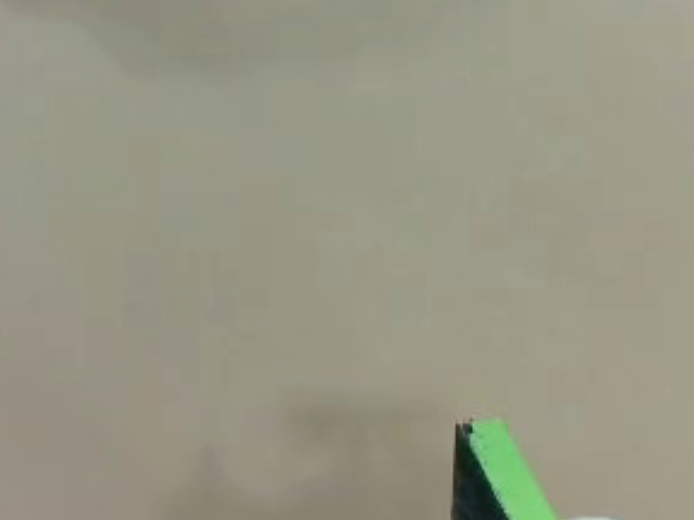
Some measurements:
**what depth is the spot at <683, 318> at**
0.477 m

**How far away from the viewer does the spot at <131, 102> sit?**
0.511 m

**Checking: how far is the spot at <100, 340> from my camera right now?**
0.482 m

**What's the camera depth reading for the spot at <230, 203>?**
0.496 m

